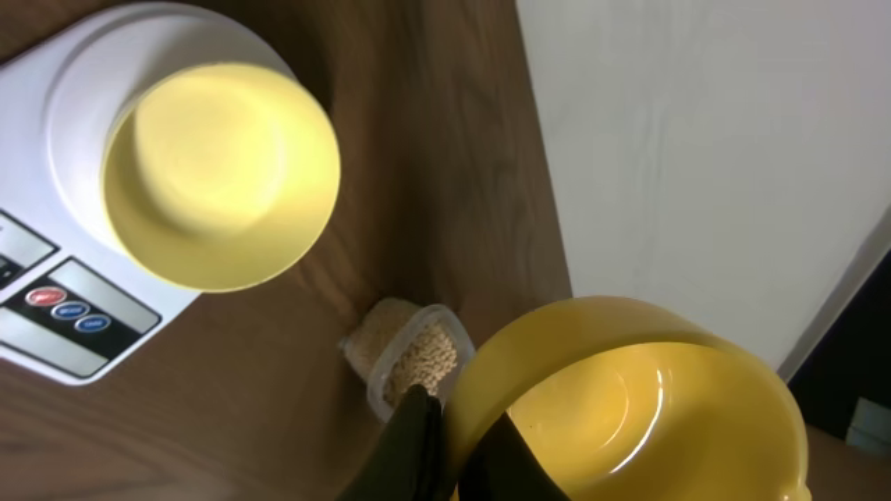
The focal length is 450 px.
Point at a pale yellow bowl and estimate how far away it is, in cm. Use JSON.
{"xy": [220, 169], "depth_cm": 26.0}
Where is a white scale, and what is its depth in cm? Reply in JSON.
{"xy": [85, 305], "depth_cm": 25.5}
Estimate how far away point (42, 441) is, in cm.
28.5
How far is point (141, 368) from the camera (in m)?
0.314
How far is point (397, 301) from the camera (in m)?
0.469
